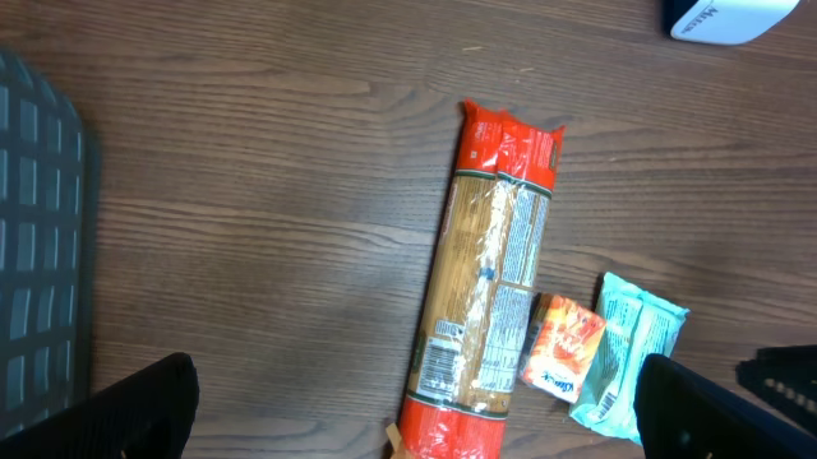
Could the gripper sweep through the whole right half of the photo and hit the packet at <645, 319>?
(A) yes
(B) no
(A) yes

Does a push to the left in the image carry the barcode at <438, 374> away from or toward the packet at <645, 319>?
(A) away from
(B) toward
(A) away from

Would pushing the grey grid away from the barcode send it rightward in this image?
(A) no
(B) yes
(A) no

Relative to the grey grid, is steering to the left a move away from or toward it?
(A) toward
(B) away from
(A) toward

